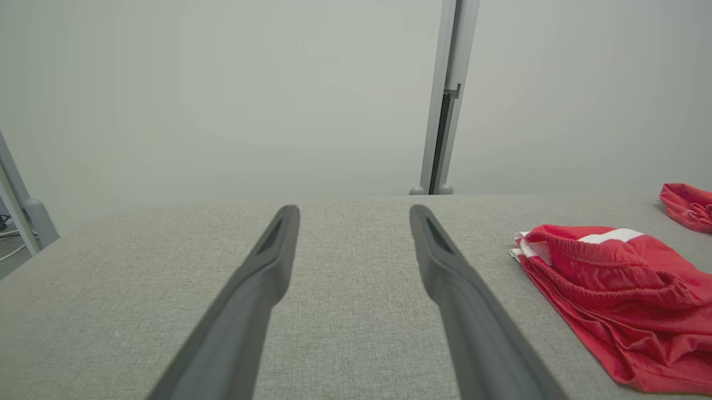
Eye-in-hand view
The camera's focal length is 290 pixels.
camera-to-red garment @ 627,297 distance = 207 millimetres
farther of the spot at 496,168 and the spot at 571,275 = the spot at 496,168
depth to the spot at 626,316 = 217 millimetres
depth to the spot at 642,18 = 619 millimetres
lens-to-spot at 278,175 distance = 738 millimetres
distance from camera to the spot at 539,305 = 248 millimetres
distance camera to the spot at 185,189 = 736 millimetres
